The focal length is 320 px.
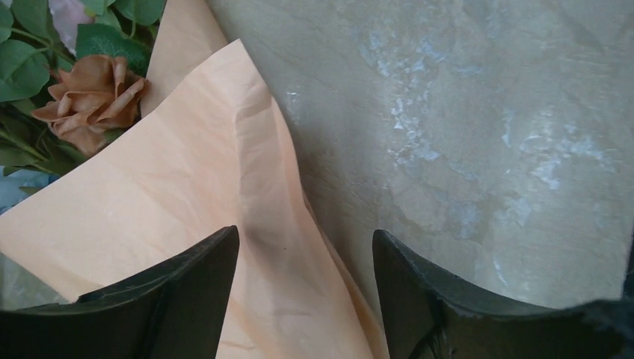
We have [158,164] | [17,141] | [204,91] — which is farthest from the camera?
[17,141]

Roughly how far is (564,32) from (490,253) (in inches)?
5.28

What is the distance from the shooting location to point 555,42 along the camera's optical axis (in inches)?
7.20

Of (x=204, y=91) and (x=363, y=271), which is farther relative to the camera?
(x=363, y=271)

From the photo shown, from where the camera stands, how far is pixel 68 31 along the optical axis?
8.12 inches

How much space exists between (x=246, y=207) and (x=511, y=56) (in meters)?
0.175

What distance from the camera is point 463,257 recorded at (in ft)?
0.655

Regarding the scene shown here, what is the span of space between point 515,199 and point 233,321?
18.2 centimetres

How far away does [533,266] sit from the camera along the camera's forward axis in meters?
0.190

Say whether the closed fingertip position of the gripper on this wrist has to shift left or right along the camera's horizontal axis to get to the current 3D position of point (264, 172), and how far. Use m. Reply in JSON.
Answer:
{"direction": "left", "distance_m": 0.019}

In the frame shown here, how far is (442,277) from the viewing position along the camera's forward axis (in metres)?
0.088

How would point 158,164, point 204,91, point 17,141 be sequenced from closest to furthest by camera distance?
point 204,91
point 158,164
point 17,141

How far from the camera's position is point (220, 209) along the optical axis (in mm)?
163

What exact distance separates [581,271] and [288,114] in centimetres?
20.3

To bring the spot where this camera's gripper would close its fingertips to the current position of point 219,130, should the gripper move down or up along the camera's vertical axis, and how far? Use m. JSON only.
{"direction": "up", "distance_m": 0.048}

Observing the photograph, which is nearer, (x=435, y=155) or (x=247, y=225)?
(x=247, y=225)

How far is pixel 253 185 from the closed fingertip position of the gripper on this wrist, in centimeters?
3.3

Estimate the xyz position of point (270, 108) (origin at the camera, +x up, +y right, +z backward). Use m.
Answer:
(0.032, -0.023, -0.143)

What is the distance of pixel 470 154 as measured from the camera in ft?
0.645

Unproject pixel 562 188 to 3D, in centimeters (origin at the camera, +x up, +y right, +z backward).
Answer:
(-0.4, 14.0, -18.5)

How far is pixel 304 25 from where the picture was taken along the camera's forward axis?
22.0 cm

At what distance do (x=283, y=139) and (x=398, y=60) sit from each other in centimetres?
10.6

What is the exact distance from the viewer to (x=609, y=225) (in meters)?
0.180

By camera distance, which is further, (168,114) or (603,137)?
(603,137)

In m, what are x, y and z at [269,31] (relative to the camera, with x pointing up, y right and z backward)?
(0.105, -0.036, -0.226)

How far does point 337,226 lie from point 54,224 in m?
0.167

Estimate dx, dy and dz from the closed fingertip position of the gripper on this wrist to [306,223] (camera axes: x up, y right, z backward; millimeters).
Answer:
(5, 1, -4)
